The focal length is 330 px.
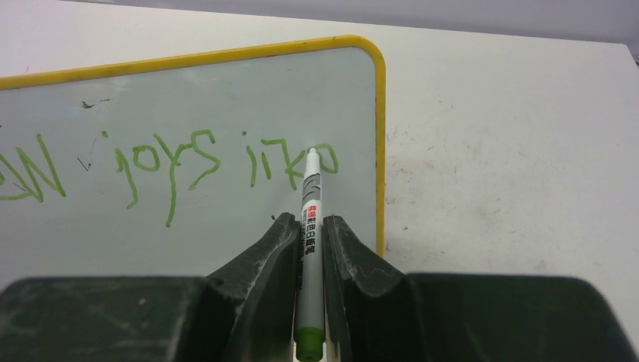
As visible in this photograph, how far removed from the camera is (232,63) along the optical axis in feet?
0.586

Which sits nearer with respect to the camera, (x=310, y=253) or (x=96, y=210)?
(x=310, y=253)

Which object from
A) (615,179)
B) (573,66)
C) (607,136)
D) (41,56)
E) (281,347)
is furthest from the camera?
(41,56)

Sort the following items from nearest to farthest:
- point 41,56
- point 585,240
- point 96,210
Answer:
1. point 96,210
2. point 585,240
3. point 41,56

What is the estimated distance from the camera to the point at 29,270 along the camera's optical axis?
0.242m

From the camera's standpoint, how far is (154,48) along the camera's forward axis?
1.740 feet

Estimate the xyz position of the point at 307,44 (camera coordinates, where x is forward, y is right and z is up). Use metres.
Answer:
(0.177, -0.005, 0.074)

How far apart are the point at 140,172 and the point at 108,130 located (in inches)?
1.24

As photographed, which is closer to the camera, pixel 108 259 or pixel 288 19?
pixel 108 259

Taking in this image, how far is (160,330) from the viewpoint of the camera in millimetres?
28

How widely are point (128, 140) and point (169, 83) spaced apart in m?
0.047

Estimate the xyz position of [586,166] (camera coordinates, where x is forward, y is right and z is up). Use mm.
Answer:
(369, 308, 17)

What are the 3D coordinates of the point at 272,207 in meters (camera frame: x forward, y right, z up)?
(0.230, -0.032, -0.019)

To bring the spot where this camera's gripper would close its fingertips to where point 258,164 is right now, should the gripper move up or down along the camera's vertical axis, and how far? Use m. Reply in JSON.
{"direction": "up", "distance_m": 0.029}

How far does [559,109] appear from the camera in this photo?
0.420 meters

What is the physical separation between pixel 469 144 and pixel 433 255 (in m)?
0.155

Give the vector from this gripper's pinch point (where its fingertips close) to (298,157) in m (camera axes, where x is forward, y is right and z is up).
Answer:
(0.062, -0.009, 0.033)

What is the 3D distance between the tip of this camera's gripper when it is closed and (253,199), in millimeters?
87

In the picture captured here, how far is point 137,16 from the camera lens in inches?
22.98

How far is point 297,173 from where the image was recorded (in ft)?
0.713

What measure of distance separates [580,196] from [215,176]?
0.377 metres

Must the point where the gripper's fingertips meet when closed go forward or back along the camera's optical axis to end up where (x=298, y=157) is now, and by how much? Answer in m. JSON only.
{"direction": "forward", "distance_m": 0.062}

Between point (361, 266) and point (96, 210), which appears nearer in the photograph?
point (361, 266)

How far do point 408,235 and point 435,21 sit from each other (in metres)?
0.381

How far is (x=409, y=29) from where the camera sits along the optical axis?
52.8 centimetres

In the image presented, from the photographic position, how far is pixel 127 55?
0.525 meters

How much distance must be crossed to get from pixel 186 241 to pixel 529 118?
42.5 cm
